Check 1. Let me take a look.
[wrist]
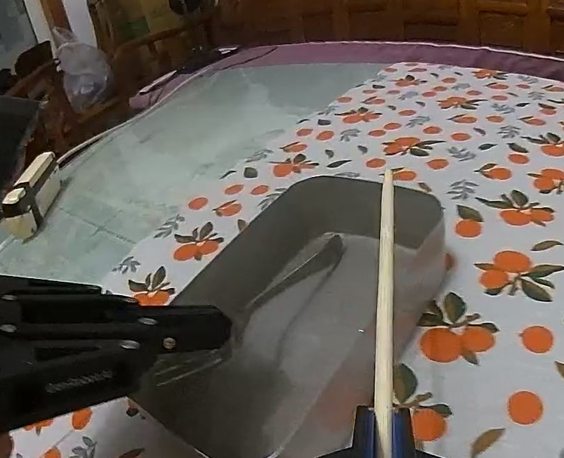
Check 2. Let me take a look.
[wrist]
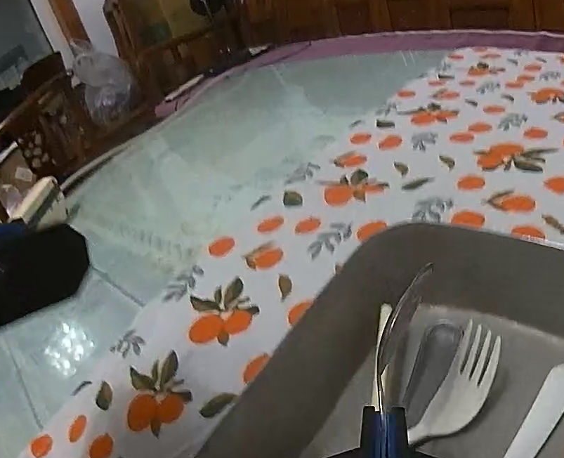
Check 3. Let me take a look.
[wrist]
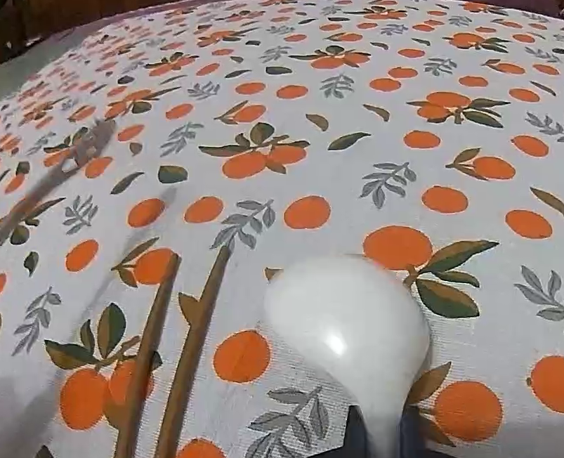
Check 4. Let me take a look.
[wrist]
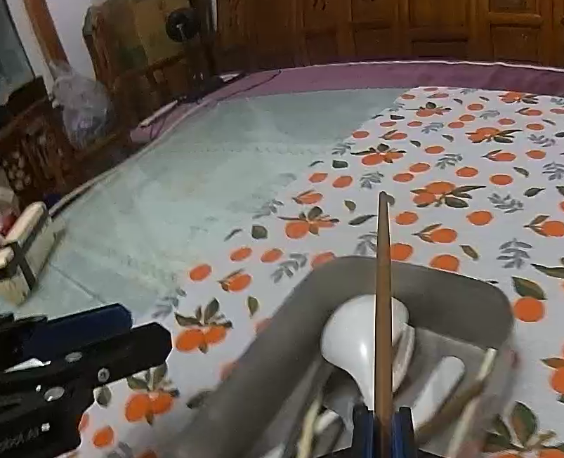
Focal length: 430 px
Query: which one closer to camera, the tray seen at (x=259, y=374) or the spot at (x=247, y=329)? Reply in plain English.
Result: Pretty sure it's the tray seen at (x=259, y=374).
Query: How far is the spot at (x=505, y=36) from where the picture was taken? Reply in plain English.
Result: Close to 103.8 centimeters.
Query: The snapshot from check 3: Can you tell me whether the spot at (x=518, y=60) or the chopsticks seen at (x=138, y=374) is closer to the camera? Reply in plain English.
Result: Should be the chopsticks seen at (x=138, y=374).
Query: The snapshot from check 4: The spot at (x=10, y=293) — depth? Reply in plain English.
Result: Maybe 51.8 centimeters.
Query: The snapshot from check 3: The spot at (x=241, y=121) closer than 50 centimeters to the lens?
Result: yes
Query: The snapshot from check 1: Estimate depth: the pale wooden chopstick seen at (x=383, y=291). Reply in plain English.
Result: It's about 15.8 centimeters away.
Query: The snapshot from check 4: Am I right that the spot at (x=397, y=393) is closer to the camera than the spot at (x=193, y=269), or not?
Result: yes
